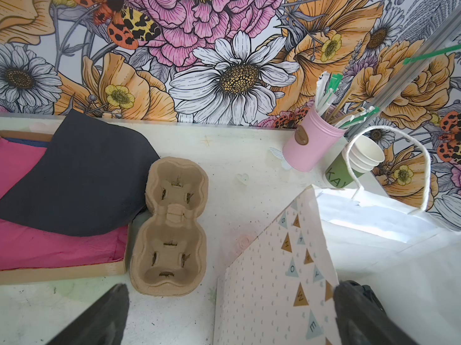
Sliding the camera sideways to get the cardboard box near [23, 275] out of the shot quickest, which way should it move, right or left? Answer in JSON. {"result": "right"}
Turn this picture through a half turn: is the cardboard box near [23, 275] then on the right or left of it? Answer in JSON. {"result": "right"}
